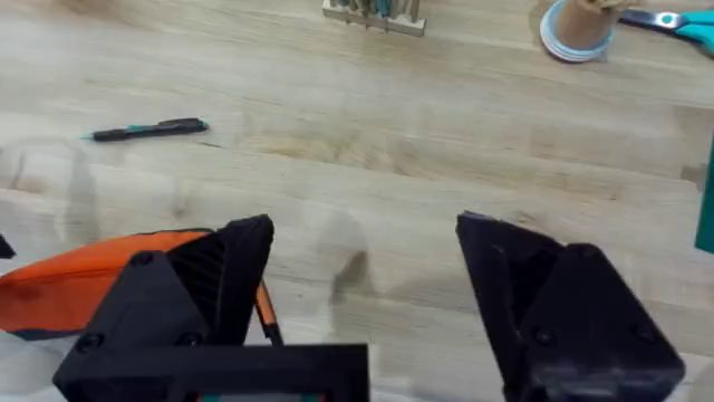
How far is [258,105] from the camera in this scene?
1.590ft

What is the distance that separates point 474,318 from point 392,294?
0.09 meters

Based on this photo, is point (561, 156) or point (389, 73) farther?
point (389, 73)

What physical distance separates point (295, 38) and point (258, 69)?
0.06 metres

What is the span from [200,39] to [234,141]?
0.15 meters

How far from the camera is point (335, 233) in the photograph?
0.44m

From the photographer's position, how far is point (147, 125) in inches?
18.97

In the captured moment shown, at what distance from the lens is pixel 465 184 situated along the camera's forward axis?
1.491 feet

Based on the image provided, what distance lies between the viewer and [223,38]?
0.51 metres

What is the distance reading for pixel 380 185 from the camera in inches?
17.97

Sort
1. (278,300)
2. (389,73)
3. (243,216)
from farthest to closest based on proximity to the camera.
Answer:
(389,73)
(243,216)
(278,300)

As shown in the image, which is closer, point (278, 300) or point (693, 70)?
point (278, 300)

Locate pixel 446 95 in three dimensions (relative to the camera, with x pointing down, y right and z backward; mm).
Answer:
(-118, 100, -482)

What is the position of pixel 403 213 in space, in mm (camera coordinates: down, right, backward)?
(20, 45, -448)

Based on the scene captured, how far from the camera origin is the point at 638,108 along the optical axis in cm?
47.1

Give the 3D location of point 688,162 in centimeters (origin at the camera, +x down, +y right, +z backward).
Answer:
(-3.7, 36.4, -45.4)

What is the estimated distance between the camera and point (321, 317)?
0.42 meters

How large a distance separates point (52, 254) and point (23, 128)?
0.531 feet

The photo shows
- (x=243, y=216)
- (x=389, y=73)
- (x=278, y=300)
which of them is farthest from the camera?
(x=389, y=73)

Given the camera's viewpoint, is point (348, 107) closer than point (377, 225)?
No

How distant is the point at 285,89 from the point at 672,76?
18.04 inches

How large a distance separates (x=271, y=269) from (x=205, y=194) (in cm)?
11.5

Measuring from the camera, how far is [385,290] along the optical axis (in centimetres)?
42.8
